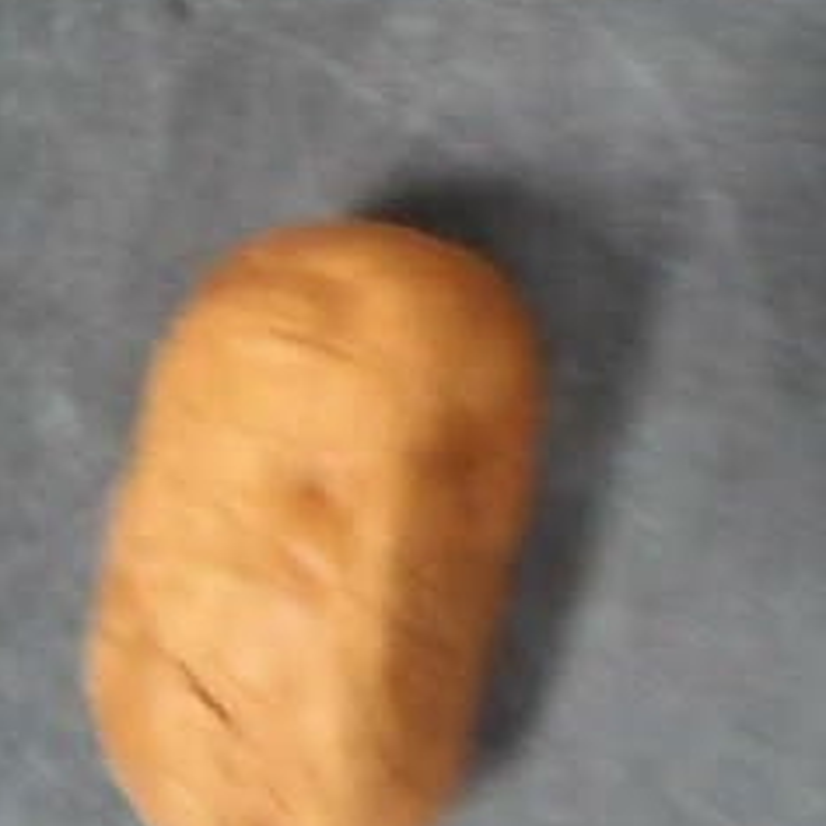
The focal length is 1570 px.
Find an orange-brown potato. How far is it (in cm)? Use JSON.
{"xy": [320, 554], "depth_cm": 19.1}
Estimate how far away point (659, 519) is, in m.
0.228
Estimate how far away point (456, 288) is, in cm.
20.2
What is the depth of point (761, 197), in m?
0.225
